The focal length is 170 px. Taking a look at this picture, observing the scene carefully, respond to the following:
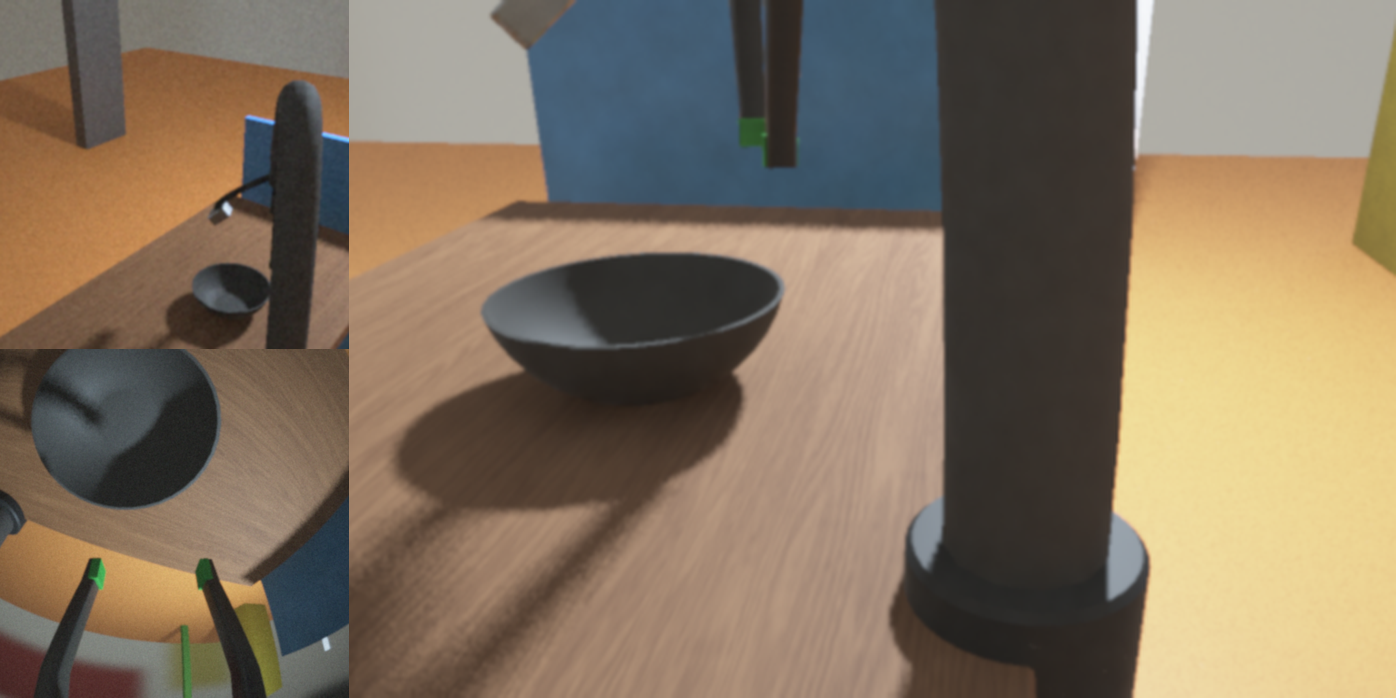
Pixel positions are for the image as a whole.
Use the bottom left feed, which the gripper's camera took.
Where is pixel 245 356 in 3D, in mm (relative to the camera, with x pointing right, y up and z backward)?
(81, 171, -112)

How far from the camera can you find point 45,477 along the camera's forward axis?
0.182m

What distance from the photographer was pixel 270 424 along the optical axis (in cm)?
16.5

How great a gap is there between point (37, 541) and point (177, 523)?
1475mm

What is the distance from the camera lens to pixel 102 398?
5.17 inches

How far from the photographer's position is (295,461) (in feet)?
0.646

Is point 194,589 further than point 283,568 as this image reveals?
Yes

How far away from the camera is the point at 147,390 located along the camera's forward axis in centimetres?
13.3

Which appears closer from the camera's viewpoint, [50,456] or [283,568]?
[50,456]

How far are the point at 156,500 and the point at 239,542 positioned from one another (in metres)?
0.194

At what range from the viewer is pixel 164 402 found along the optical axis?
14.2cm

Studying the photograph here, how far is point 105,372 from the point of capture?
0.108 meters

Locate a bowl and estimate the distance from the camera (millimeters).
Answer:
(125,424), 154 millimeters

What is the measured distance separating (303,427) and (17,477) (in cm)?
40.3

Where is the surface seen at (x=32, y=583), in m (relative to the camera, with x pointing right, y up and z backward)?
(-1.876, -0.829, -1.679)

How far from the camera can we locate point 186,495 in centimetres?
22.5

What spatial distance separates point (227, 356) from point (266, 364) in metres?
0.047

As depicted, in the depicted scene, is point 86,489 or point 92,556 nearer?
point 86,489
